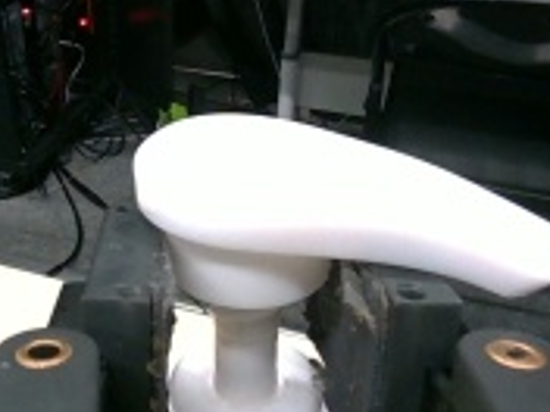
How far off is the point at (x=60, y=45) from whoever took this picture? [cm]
About 198.2 centimeters.
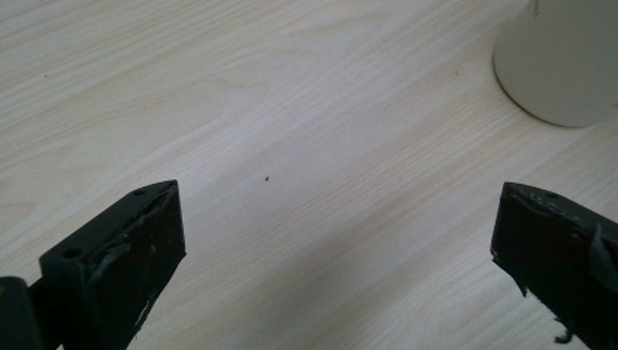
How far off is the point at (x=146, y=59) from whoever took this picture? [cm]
About 20.2 centimeters.
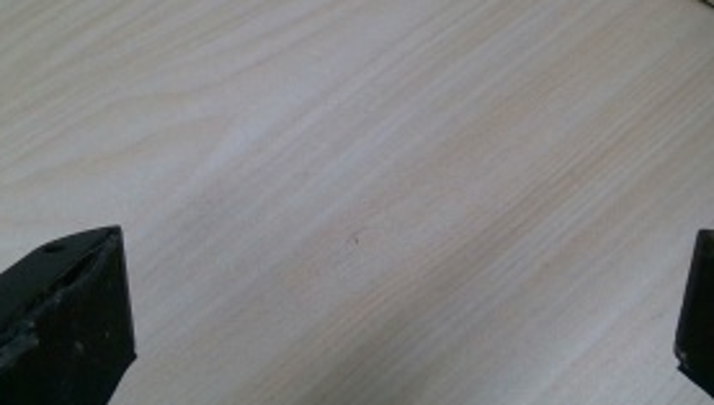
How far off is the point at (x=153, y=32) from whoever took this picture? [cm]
About 20.4 centimeters.
